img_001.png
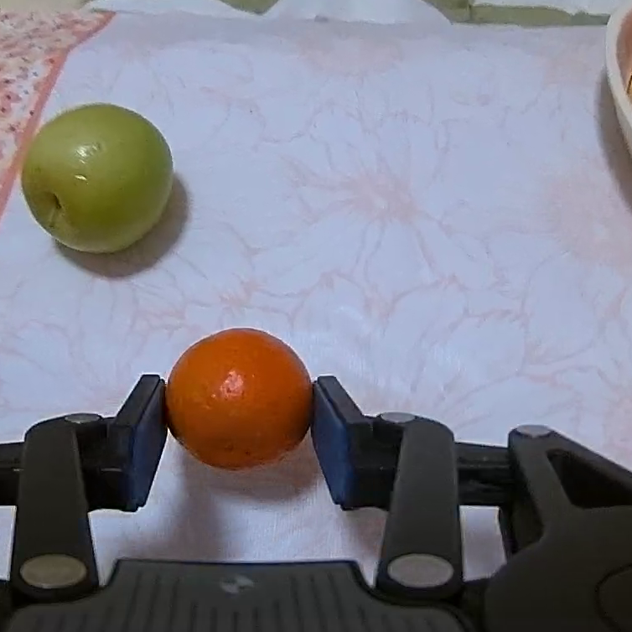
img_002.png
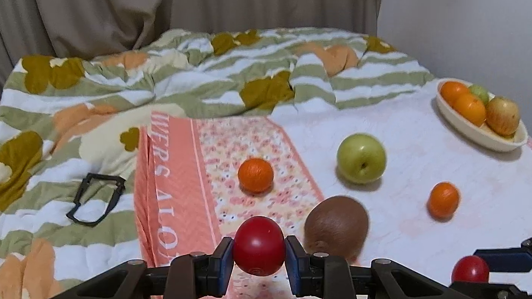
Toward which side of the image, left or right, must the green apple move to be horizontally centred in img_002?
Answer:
left
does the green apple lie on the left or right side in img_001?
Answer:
left
